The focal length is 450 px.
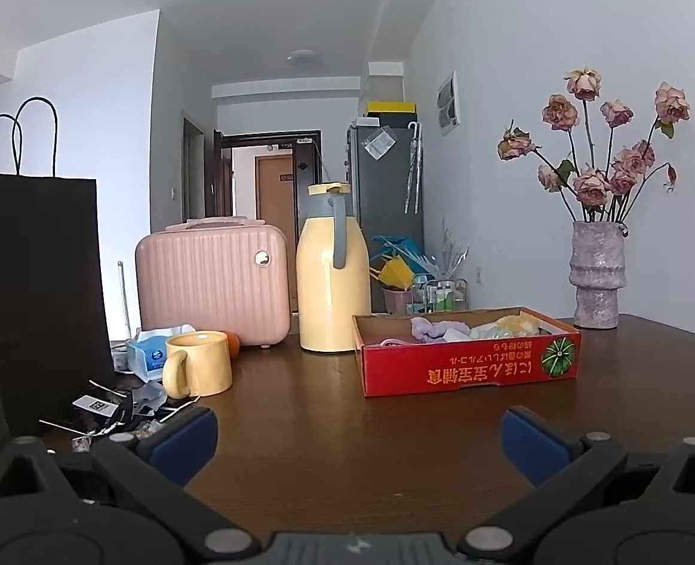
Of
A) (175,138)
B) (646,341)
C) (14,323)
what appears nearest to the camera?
(14,323)

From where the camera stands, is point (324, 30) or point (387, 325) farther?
point (324, 30)

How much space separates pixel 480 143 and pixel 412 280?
3.532ft

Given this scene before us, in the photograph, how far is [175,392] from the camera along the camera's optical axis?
1.800 ft

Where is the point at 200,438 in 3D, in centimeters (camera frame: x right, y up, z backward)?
(-4.4, -4.6, -12.3)

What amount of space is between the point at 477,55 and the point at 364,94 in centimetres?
253.1

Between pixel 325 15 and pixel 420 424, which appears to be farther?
pixel 325 15

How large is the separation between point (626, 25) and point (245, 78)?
4.290 meters

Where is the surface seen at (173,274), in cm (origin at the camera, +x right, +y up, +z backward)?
(-33.0, 1.7, -80.3)

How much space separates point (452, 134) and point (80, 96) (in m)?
2.649

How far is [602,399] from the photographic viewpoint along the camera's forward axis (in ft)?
1.668

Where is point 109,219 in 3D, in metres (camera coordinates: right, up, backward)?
(-1.660, 0.452, -2.781)

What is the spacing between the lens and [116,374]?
2.250 ft

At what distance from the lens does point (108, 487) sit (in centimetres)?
7.9

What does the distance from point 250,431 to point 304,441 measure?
6.9cm

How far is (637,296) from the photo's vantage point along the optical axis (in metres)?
1.010

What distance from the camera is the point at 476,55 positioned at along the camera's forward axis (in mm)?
2025

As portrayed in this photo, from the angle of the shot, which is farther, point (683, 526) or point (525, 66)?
point (525, 66)

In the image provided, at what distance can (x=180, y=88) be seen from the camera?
338.1cm

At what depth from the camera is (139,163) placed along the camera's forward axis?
276.7cm

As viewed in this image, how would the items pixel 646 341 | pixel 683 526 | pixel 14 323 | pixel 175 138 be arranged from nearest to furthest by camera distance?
pixel 683 526
pixel 14 323
pixel 646 341
pixel 175 138

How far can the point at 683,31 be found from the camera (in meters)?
0.674

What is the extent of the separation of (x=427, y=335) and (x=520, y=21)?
1496 mm
